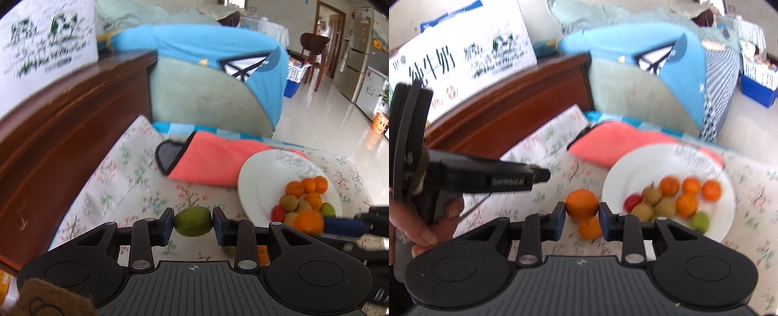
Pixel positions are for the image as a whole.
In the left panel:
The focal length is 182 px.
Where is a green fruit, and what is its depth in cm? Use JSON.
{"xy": [193, 224], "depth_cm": 13.6}
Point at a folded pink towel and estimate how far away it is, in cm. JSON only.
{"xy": [213, 163], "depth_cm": 29.7}
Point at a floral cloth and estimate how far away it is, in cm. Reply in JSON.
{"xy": [136, 180], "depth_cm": 29.7}
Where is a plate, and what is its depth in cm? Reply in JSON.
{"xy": [257, 180], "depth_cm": 28.7}
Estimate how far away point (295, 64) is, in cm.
127.6
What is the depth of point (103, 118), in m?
0.261
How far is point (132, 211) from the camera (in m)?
0.253
